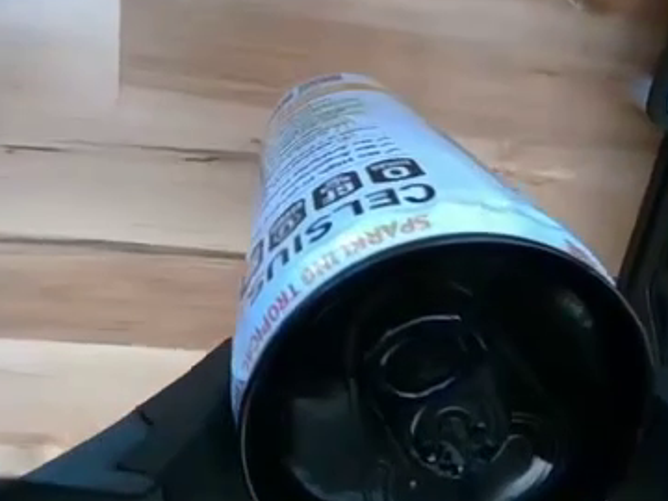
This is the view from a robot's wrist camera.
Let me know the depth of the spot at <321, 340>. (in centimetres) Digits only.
7.7
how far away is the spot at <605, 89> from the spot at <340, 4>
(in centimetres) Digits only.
10.4
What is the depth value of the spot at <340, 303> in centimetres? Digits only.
7.5
